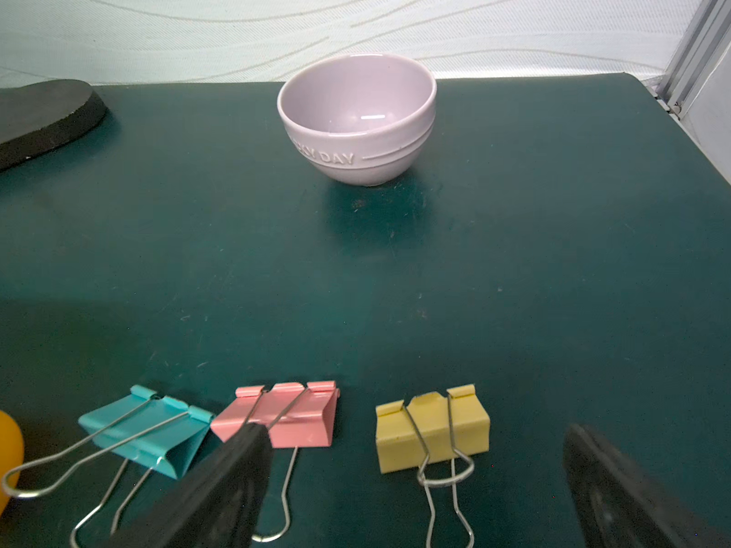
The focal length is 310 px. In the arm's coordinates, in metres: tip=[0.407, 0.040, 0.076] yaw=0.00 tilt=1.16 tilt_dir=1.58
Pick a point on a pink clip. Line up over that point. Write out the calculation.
Pink clip: at (305, 427)
Spot straight below the gripper: (413, 477)
Error right in the image ≈ -0.049 m
Error up in the image ≈ 0.015 m
Image right, in the arm's axes = (cos(yaw), sin(yaw)) = (cos(0.00), sin(0.00)) = (1.000, 0.000)
Image up, in the arm's axes = (-sin(yaw), cos(yaw)) = (0.000, 1.000)
Move = error right * image right + error up * image up = -0.049 * (1.000, 0.000) + 0.015 * (0.000, 1.000) = (-0.049, 0.015) m
New position = tip + move = (0.407, 0.040) + (-0.049, 0.015) = (0.358, 0.055) m
Length of the move = sqrt((-0.049)^2 + 0.015^2) = 0.051 m
Lined up already (within 0.02 m)? 0.051 >= 0.02, so no
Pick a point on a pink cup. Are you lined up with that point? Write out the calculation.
Pink cup: at (357, 105)
Spot straight below the gripper: (413, 477)
Error right in the image ≈ -0.049 m
Error up in the image ≈ 0.257 m
Image right, in the arm's axes = (cos(yaw), sin(yaw)) = (cos(0.00), sin(0.00)) = (1.000, 0.000)
Image up, in the arm's axes = (-sin(yaw), cos(yaw)) = (0.000, 1.000)
Move = error right * image right + error up * image up = -0.049 * (1.000, 0.000) + 0.257 * (0.000, 1.000) = (-0.049, 0.257) m
New position = tip + move = (0.407, 0.040) + (-0.049, 0.257) = (0.358, 0.297) m
Length of the move = sqrt((-0.049)^2 + 0.257^2) = 0.262 m
Lined up (within 0.02 m)? 0.262 >= 0.02, so no
